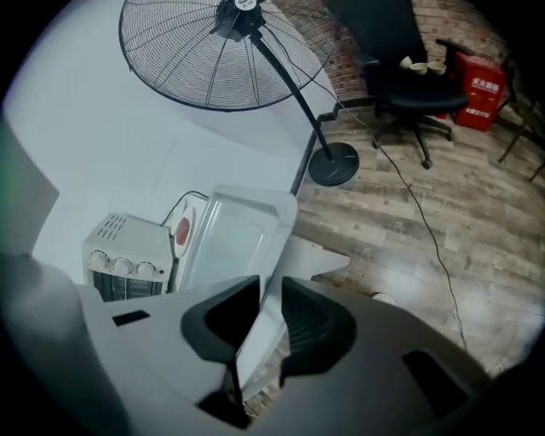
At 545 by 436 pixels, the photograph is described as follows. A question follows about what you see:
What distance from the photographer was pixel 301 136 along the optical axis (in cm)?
92.8

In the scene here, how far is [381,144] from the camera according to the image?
74.4cm

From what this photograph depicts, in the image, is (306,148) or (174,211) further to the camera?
(306,148)

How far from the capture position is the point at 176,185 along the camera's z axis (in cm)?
46.0

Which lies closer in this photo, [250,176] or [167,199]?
[167,199]

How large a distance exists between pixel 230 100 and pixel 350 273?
103.5cm

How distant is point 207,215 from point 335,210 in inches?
31.86

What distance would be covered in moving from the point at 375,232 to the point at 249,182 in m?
0.812

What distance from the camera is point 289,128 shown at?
821 mm

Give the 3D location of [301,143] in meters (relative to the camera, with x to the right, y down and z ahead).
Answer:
(0.226, -0.590, 0.943)

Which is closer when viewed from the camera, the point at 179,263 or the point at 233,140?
the point at 179,263

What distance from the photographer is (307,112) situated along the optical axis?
0.548m

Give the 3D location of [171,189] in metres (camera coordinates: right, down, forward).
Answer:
(-0.424, -0.113, 0.450)

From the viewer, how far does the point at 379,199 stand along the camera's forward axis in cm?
68.5

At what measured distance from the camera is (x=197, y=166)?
501mm

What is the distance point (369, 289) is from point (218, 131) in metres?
1.172

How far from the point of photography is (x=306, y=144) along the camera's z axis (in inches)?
38.86

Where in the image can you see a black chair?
(419, 91)
